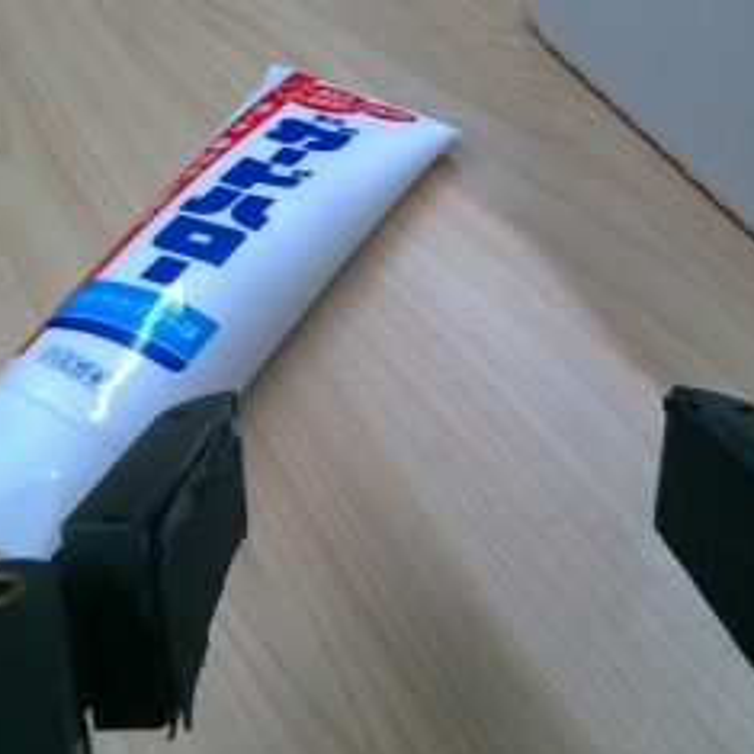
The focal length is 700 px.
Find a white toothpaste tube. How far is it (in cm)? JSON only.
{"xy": [165, 332], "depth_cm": 14.0}
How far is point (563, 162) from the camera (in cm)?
20.4
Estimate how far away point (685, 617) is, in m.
0.148
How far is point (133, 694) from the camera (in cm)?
6.7
